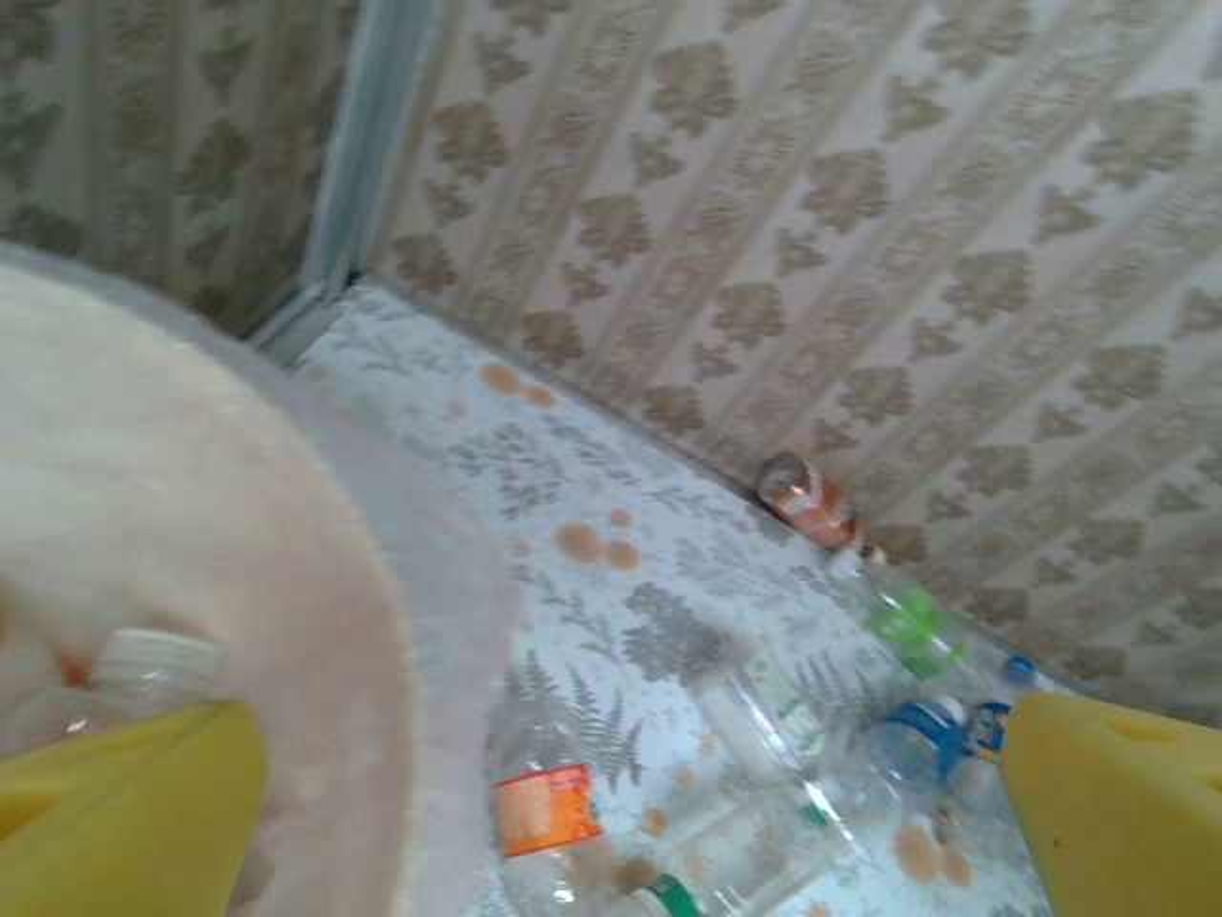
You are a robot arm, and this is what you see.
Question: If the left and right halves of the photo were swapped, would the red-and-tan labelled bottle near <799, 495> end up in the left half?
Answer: Yes.

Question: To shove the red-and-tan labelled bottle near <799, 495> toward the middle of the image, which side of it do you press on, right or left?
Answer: Right.

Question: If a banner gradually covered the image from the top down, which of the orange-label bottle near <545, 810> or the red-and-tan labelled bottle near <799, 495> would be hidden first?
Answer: The red-and-tan labelled bottle.

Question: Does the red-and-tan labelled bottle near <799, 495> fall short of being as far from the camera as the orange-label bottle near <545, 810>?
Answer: No.

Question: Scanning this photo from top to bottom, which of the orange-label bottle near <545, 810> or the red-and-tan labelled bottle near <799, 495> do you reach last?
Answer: The orange-label bottle.

